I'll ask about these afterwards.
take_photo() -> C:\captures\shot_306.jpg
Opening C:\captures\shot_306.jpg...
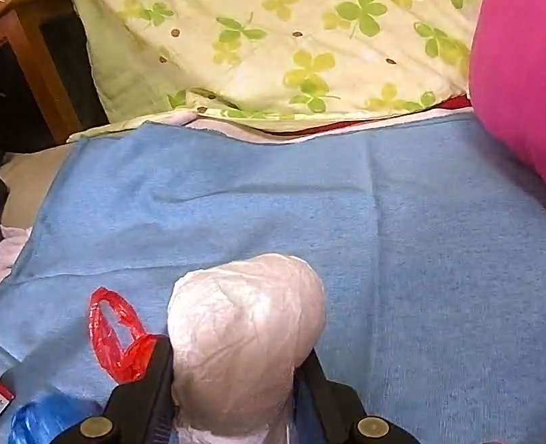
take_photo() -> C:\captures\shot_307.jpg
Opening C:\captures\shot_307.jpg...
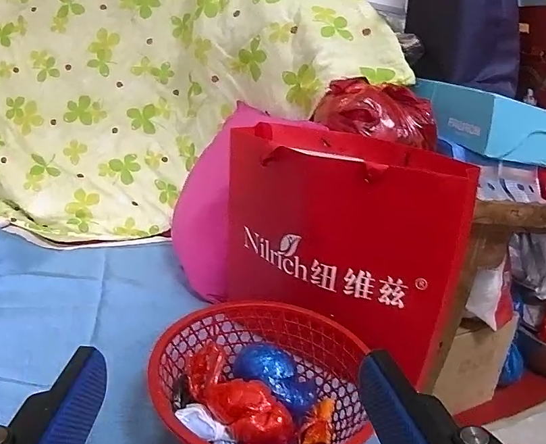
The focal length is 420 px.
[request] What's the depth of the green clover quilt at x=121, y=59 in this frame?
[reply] 1162 mm
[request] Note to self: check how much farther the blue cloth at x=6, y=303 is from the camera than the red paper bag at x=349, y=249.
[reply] 191 mm
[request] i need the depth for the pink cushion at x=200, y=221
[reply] 766 mm
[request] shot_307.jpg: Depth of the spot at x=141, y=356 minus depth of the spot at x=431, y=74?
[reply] -214 mm
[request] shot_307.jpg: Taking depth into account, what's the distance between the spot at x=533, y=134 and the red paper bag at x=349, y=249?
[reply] 489 mm
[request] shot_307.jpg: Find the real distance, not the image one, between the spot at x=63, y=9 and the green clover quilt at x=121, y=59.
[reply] 274 mm
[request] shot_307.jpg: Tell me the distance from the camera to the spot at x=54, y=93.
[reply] 1121 mm
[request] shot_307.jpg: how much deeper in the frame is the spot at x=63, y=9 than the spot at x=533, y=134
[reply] 401 mm
